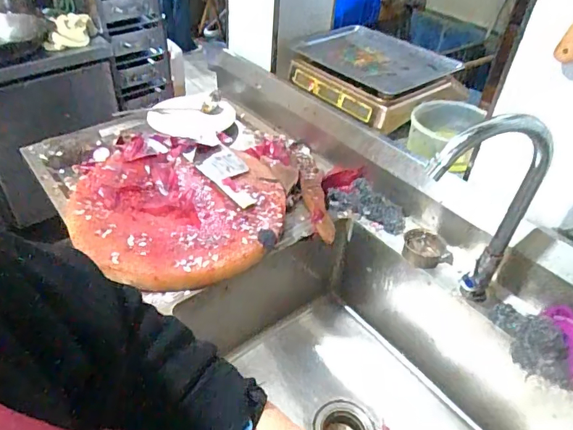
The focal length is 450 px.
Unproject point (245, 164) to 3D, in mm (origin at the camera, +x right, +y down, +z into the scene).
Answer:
(-91, -110, 994)

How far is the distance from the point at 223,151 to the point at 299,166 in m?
0.177

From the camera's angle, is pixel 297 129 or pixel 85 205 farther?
pixel 297 129

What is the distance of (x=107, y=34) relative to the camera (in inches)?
65.19

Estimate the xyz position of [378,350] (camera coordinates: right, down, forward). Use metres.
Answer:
(0.201, 0.299, 1.021)

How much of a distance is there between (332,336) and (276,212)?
38.1 centimetres

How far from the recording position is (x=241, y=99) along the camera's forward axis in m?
1.272

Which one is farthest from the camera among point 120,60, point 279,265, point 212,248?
point 120,60

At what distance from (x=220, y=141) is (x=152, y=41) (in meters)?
0.997

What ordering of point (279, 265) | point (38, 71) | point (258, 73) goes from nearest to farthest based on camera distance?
point (279, 265), point (258, 73), point (38, 71)

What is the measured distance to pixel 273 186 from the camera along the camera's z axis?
93.1 cm

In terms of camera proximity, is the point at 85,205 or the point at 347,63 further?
the point at 347,63

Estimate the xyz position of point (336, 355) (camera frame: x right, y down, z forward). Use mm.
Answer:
(114, 327, 1068)

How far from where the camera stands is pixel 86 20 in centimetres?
158.0

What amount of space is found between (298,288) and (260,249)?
281mm

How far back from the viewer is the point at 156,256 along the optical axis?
2.490 ft

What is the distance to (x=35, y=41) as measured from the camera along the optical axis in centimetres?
151.4

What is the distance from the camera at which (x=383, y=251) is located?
900 mm

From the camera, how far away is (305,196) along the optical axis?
37.16 inches

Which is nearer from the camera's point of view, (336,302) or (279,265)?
(279,265)

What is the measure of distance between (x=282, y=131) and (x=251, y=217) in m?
0.392

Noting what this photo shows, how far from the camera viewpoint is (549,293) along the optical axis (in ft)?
2.525

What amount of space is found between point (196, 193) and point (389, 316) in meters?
0.476
